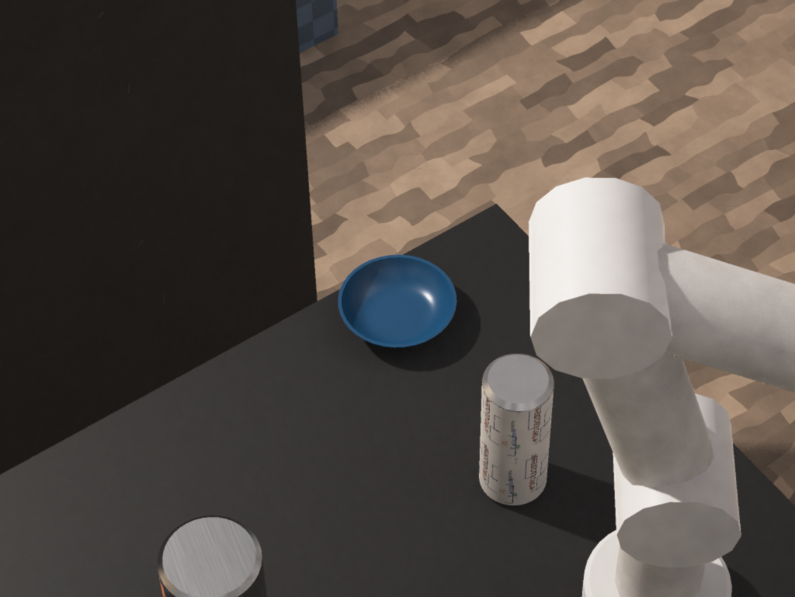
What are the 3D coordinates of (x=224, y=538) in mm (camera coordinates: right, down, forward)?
(-123, 170, 1421)

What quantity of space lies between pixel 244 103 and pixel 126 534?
0.602m

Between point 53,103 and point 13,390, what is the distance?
378 millimetres

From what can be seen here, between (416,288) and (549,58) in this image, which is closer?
(416,288)

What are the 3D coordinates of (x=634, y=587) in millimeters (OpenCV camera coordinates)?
(171, 208, 1442)

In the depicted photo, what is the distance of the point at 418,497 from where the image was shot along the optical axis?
5.155 ft

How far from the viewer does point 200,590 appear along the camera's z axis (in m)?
1.395

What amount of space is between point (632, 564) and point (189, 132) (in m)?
0.769

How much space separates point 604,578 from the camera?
1483 millimetres

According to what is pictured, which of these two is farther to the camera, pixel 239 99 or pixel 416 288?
pixel 239 99

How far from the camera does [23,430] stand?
215.4cm

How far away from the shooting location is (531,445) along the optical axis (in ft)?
4.923

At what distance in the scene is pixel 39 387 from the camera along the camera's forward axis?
2.122m

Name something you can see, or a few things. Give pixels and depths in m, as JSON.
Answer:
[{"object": "can", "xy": [515, 428], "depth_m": 1.480}]

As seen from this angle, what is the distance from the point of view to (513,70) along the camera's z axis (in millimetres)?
2952

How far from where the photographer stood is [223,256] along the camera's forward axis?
85.18 inches

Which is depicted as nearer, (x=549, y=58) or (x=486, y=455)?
(x=486, y=455)

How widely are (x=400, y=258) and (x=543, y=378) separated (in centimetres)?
26.2
